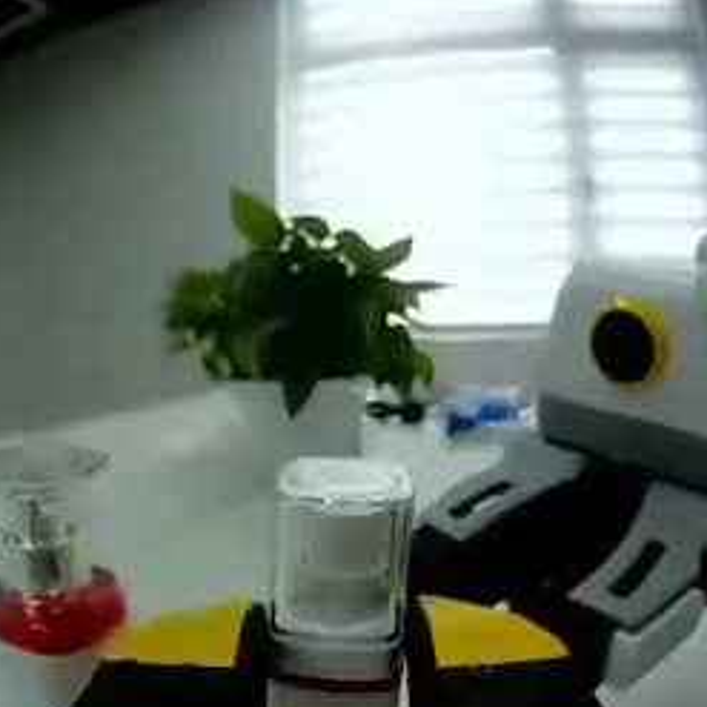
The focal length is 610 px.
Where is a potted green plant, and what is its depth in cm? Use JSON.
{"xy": [307, 319], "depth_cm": 74.9}
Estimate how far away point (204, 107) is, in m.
2.538
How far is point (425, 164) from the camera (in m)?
2.272
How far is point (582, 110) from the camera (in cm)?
207.0
